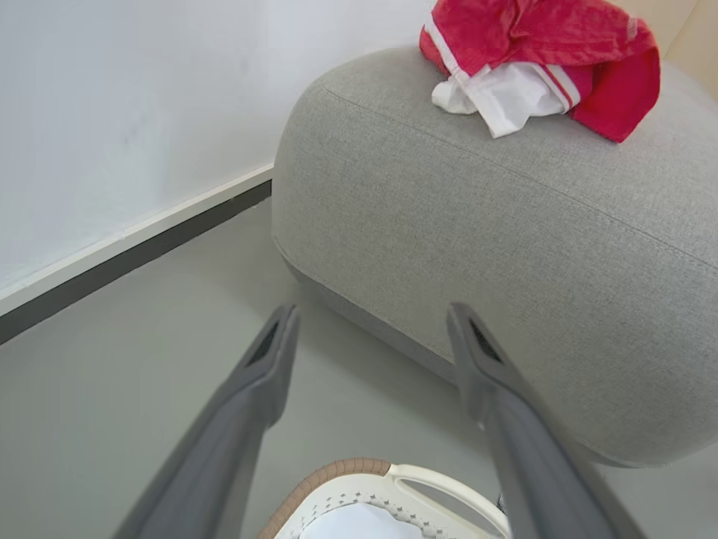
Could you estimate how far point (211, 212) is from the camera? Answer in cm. It's roughly 64.8cm from the lens.
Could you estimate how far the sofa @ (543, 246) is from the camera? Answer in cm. It's roughly 30.6cm from the lens.
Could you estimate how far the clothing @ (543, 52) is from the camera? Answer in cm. It's roughly 30.7cm from the lens.
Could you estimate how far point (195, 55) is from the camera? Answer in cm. It's roughly 49.5cm from the lens.
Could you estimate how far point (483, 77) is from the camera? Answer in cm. It's roughly 31.5cm from the lens.
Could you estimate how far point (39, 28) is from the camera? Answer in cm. It's roughly 34.6cm from the lens.
